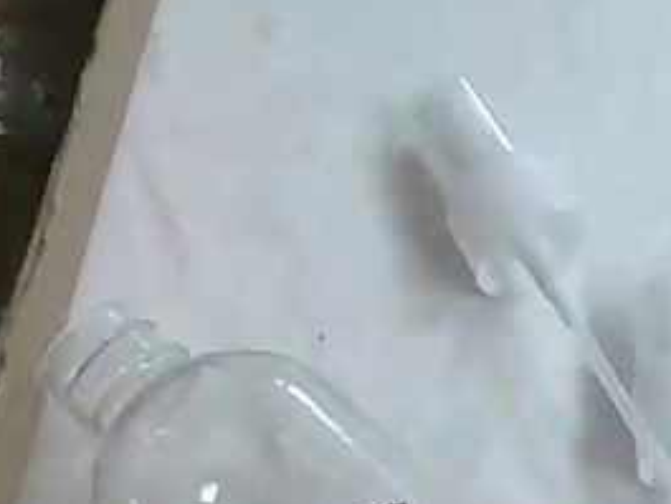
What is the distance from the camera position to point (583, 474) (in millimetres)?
197

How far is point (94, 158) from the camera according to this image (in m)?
0.195

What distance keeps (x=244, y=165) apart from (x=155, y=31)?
0.121ft

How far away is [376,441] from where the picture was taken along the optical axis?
0.196 metres

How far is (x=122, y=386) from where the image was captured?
196mm

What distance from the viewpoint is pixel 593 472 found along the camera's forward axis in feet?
0.649

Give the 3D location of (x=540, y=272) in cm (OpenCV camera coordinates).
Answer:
(3.9, 0.4, 21.6)

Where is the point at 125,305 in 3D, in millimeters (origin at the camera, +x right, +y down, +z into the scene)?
(-36, 9, 205)

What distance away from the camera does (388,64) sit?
244 mm

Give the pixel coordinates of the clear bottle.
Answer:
(249,462)

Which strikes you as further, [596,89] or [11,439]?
[596,89]

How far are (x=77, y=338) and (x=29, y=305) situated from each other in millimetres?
45

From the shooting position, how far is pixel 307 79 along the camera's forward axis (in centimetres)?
23.9

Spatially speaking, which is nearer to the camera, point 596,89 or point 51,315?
point 51,315

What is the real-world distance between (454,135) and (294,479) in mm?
75

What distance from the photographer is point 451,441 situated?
0.197 metres

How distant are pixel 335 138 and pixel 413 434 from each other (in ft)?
0.214
